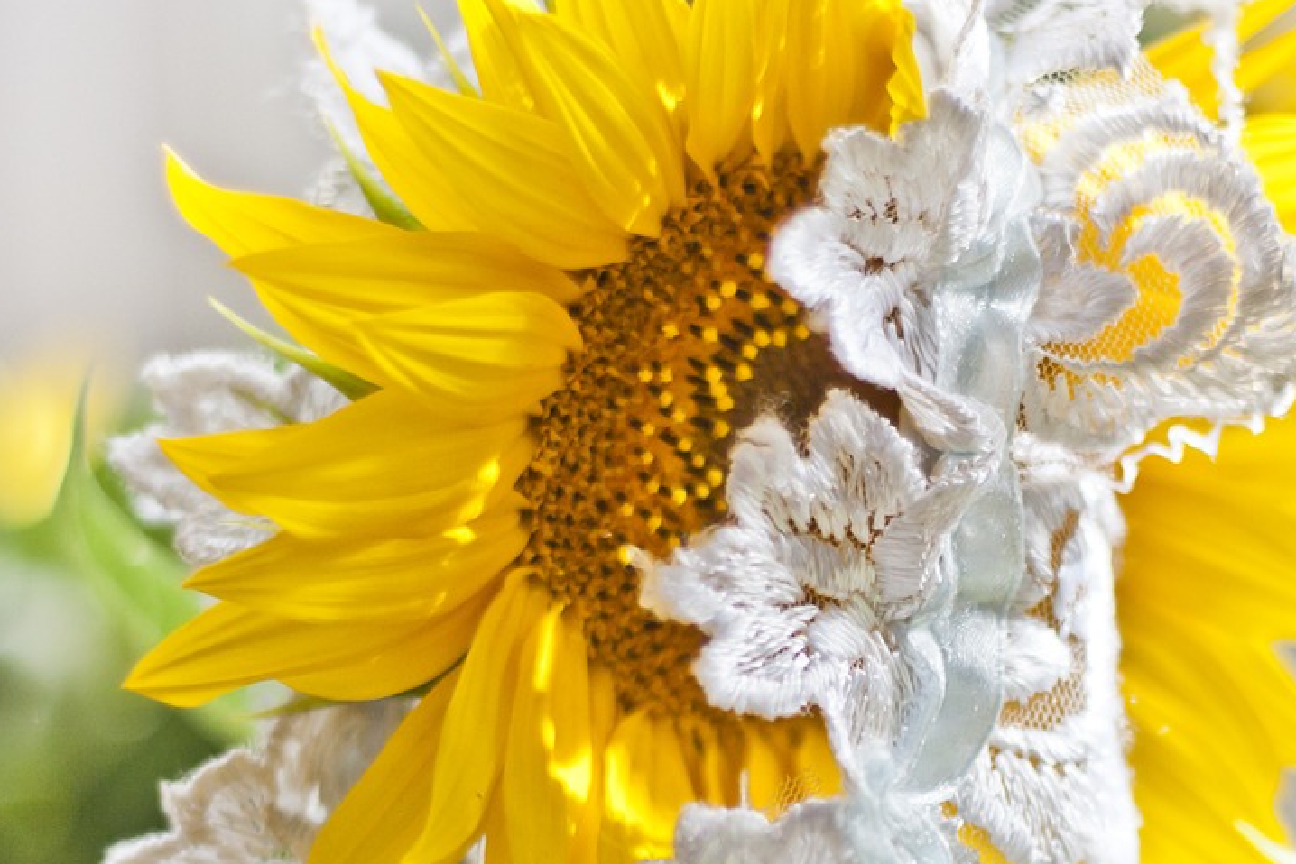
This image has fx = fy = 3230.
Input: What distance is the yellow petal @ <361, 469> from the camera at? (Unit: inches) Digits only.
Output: 14.1
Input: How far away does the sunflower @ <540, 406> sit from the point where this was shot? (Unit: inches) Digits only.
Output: 14.5
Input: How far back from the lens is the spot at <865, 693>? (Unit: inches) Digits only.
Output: 13.9
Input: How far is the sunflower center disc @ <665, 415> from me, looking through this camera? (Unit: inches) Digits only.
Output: 14.5
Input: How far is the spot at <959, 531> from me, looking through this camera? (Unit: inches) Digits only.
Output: 14.1
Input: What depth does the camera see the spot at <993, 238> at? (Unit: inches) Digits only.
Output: 14.1
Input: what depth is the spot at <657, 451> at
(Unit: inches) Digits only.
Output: 14.4
